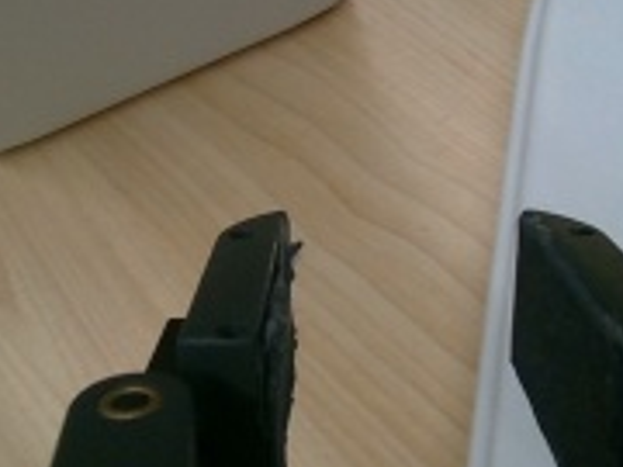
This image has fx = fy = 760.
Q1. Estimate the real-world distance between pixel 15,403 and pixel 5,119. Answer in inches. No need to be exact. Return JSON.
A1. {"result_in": 4}

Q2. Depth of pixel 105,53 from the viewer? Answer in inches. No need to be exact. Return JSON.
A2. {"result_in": 10}

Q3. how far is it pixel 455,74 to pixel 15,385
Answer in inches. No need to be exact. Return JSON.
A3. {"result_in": 7}

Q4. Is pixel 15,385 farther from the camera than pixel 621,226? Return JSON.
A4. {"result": true}

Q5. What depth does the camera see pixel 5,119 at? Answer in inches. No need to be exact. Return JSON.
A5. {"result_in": 10}

